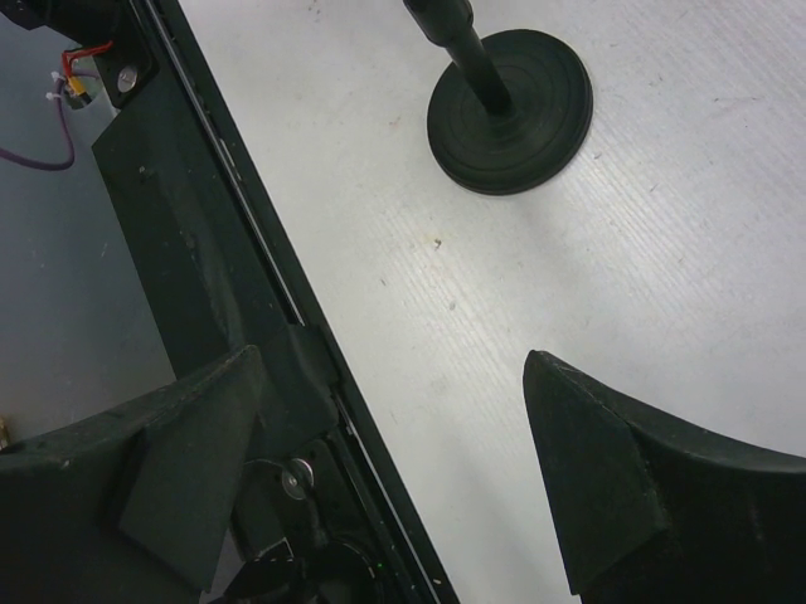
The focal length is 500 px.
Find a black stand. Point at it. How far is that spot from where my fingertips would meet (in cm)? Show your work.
Where the fingertips would meet: at (390, 362), depth: about 14.9 cm
Black stand: at (510, 107), depth: about 31.9 cm
Forward = object depth - fingertip depth = 31.9 - 14.9 = 17.0 cm
Right of the fingertips: about 7.4 cm
Down from the fingertips: about -14.3 cm
Straight-line distance = sqrt(forward^2 + right^2 + down^2) = sqrt(17.0^2 + 7.4^2 + (-14.3)^2) = 23.4 cm
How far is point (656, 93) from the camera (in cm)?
29.4
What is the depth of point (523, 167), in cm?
31.6
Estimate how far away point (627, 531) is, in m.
0.084
